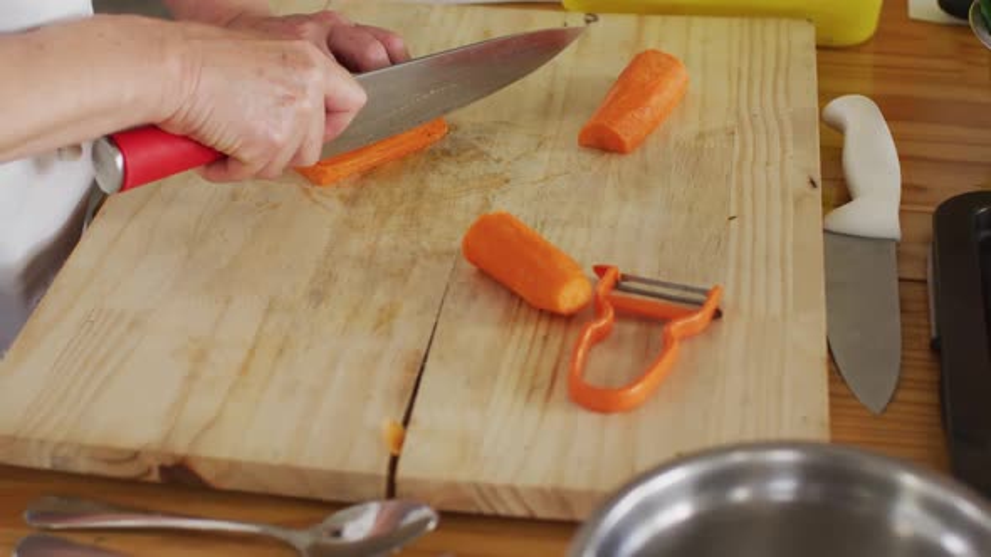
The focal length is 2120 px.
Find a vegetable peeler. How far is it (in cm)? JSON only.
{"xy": [649, 306], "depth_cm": 118.2}
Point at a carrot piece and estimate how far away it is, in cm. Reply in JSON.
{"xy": [375, 153], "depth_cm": 132.1}
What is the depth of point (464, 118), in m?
1.371
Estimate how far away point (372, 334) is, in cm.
119.4
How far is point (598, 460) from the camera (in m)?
1.110
